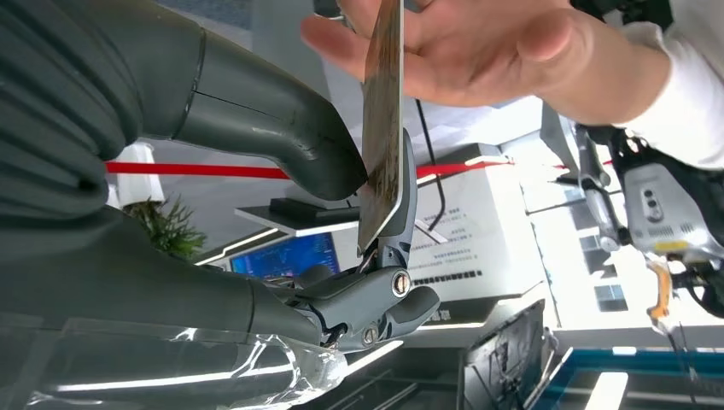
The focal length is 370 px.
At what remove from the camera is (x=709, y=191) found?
117.6 cm

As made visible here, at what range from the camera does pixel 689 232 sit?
1.201 metres

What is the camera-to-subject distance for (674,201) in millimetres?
1231

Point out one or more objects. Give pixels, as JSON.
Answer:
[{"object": "thin room key card", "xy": [382, 128]}]
